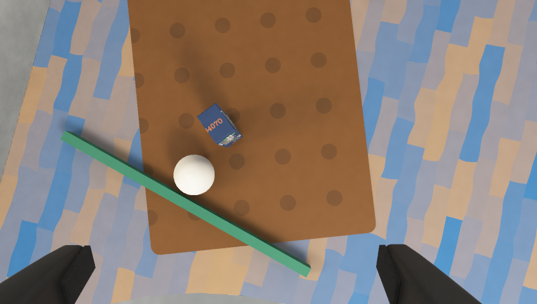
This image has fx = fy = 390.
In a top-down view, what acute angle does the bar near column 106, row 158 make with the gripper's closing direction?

29°

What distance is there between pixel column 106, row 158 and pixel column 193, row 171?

9.8 cm

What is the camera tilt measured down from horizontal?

88°

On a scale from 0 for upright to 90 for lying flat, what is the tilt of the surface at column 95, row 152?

89°

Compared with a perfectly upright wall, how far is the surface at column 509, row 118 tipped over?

90°

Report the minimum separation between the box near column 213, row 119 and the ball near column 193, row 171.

2.1 cm

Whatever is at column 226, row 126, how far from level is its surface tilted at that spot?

1°

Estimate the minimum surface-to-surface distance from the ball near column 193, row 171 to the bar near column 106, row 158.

0.6 cm

